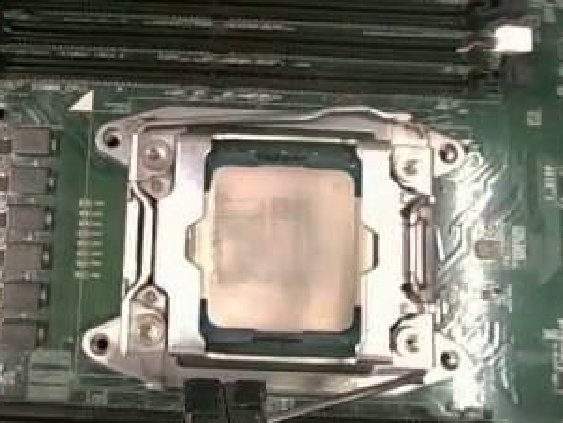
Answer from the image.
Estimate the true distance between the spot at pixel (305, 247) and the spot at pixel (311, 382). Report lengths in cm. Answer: 3.6 cm
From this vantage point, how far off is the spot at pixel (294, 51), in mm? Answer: 209 mm
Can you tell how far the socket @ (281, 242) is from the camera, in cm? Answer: 19.9 cm
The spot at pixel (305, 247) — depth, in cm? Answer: 20.0 cm
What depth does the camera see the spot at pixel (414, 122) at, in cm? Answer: 21.2 cm
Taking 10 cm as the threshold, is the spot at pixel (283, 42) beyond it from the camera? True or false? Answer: True
